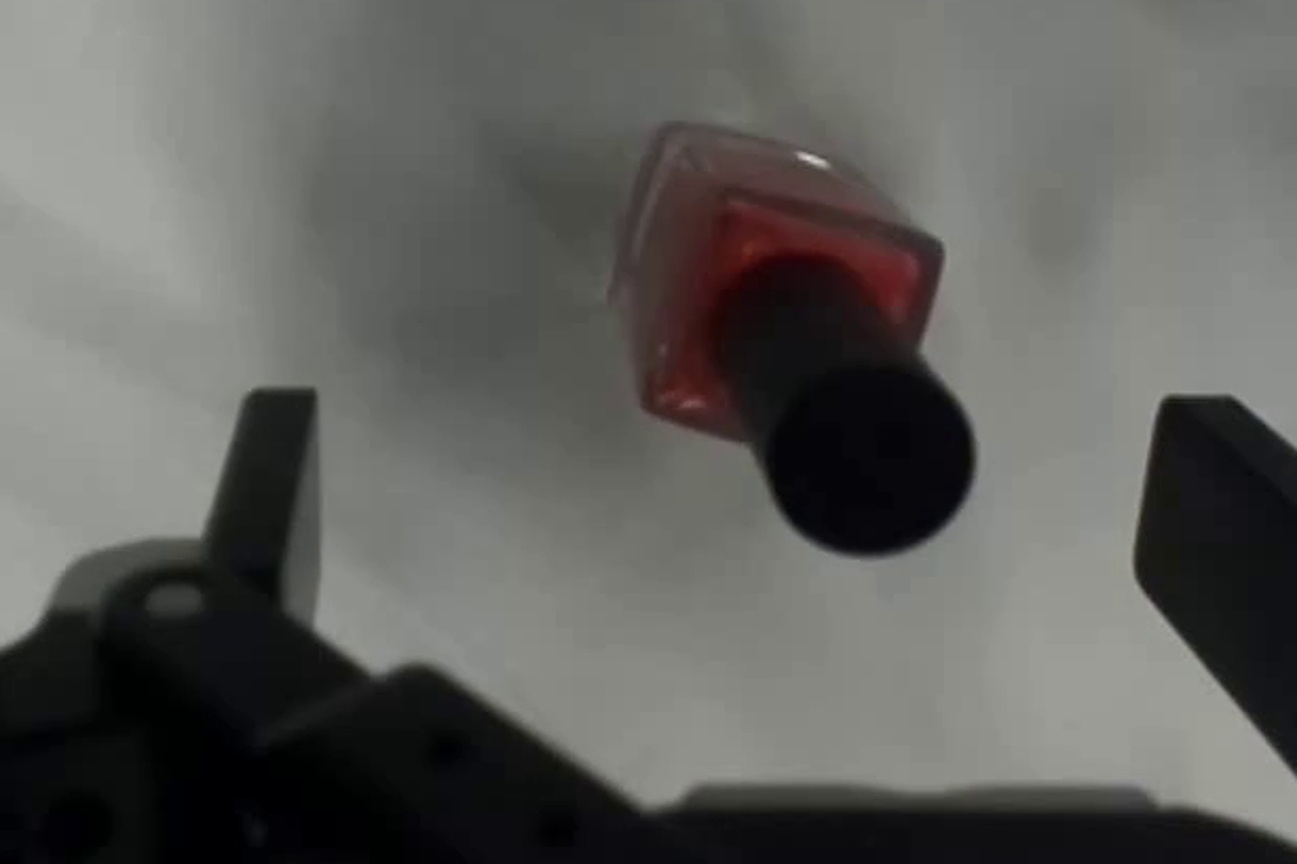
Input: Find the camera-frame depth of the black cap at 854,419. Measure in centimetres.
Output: 13.0 cm or so.
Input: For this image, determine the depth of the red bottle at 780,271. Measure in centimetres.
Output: Approximately 16.0 cm.
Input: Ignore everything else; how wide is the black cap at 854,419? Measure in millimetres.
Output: Something like 17 mm.
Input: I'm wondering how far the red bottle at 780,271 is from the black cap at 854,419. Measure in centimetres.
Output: About 3.2 cm.
